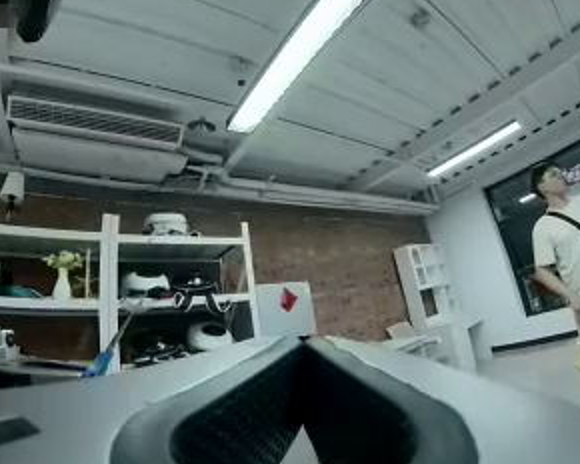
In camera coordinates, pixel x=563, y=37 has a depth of 5.9 ft.
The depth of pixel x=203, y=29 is 5.3 ft.
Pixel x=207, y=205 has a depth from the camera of 10.2 ft.
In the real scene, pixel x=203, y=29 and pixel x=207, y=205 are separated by 5.9 ft, point to point.
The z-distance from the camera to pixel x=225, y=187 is 9.7 ft.
